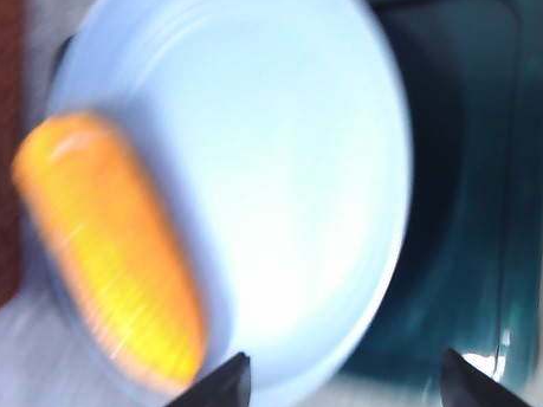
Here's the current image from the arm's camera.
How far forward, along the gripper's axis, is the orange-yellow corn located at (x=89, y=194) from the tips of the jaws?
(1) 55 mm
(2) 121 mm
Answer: 2
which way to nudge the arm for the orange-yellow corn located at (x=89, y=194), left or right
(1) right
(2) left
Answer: 2
